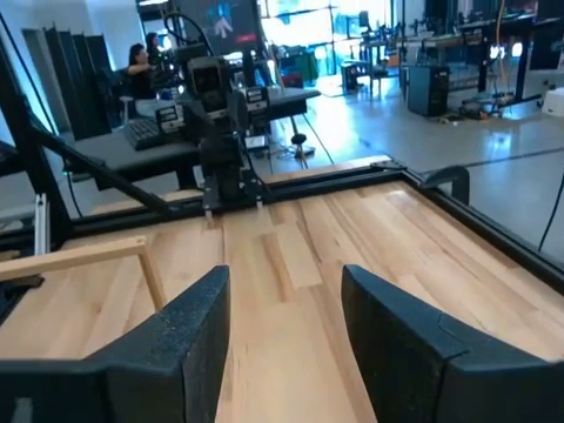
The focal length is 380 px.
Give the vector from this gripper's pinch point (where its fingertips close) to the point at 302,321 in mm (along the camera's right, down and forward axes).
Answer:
(22, 114, 353)

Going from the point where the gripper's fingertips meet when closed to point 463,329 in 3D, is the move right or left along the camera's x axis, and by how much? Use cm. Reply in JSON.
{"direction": "right", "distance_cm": 3.0}

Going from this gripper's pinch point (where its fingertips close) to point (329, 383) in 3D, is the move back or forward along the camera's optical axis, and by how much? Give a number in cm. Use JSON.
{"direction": "forward", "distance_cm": 26.6}

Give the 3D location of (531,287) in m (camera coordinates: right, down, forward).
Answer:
(0.298, 0.091, 0.476)

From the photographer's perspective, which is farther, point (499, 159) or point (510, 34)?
point (510, 34)

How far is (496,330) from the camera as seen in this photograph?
41.8 centimetres

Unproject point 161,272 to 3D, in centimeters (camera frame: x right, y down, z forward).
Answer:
(-19.6, 9.8, 60.1)

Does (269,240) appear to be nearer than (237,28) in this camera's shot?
Yes

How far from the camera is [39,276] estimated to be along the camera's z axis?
0.617 m

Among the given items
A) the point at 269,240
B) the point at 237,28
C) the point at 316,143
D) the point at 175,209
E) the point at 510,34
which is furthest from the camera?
the point at 510,34

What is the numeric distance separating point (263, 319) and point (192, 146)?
73.7 cm

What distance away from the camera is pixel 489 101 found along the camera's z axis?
427.4 centimetres

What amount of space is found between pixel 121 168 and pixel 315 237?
2.097 feet

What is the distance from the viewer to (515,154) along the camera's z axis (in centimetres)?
318.6

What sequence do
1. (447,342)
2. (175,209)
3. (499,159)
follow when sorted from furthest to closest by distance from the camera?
(499,159), (175,209), (447,342)

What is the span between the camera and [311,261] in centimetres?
58.1

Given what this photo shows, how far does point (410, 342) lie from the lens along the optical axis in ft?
0.234

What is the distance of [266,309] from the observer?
0.488 m

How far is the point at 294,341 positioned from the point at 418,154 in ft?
10.793

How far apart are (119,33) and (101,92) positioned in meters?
0.769

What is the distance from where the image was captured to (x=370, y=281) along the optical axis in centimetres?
9.4

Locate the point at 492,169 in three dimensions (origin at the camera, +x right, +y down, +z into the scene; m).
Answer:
(1.580, -0.314, 2.975)

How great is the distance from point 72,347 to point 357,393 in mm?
350

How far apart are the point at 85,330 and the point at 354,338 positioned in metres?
0.495

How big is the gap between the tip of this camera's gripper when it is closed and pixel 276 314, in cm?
38.5

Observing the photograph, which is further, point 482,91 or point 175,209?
point 482,91

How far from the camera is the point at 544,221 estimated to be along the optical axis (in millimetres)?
2219
